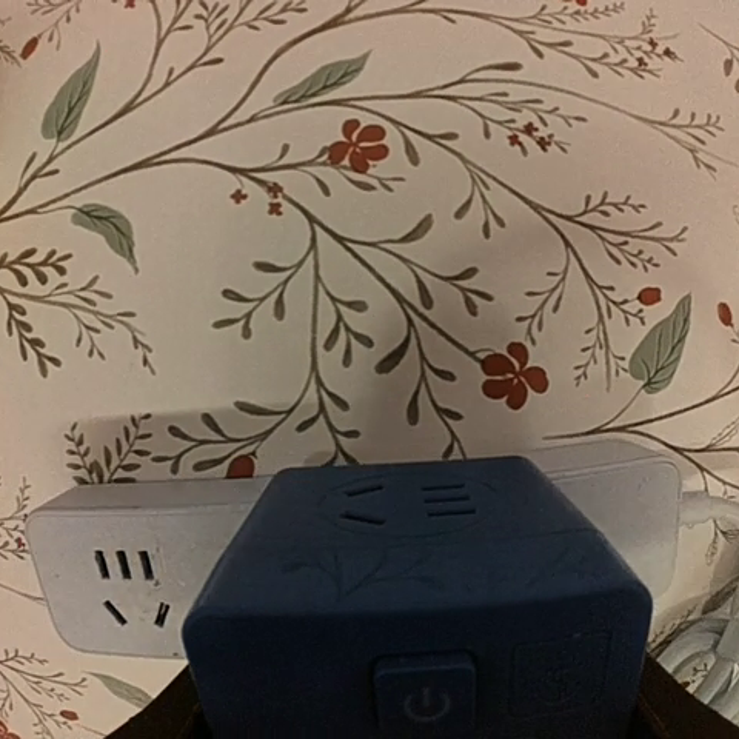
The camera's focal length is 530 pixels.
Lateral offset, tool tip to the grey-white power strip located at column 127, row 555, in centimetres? Left 7.2 centimetres
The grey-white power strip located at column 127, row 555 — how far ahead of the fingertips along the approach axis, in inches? 0.7 inches
